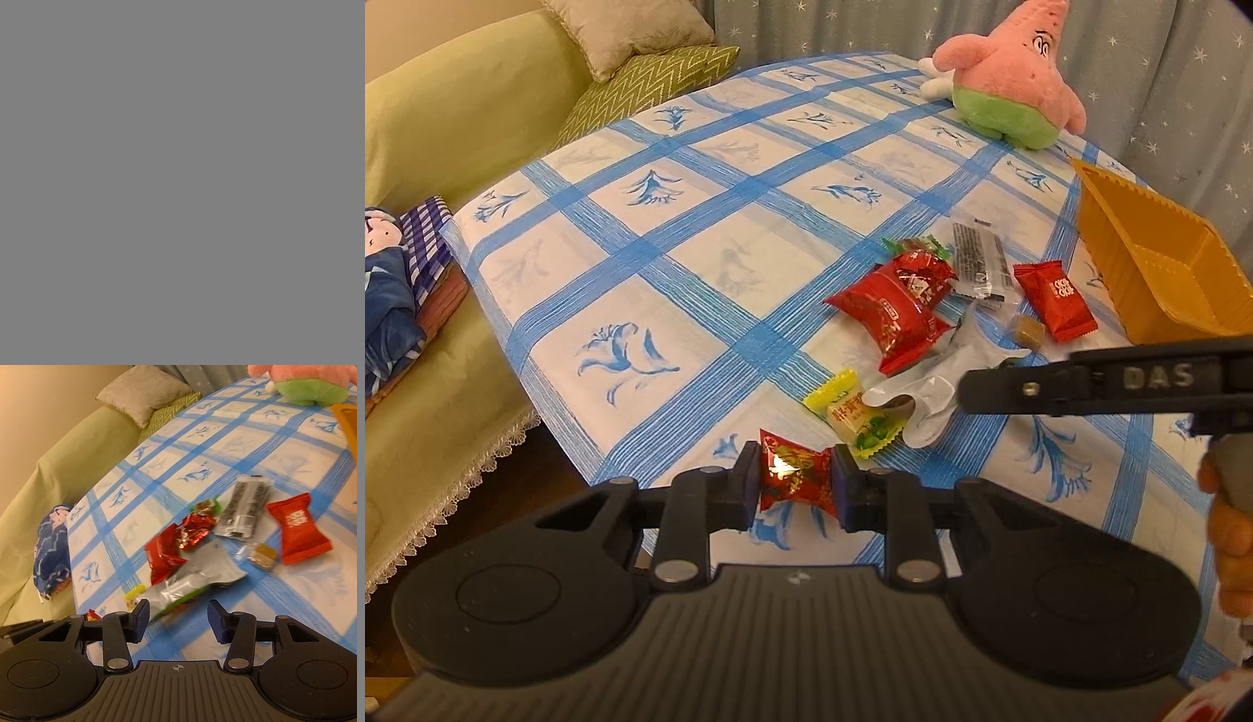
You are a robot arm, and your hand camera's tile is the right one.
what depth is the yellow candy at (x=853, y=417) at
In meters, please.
About 0.196 m.
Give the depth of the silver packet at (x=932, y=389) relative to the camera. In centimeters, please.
About 19.4 cm.
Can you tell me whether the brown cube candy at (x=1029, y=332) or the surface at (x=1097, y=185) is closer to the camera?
The brown cube candy at (x=1029, y=332).
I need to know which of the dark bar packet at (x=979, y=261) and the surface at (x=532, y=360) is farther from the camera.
The dark bar packet at (x=979, y=261).
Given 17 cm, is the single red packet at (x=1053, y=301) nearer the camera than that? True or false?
False.
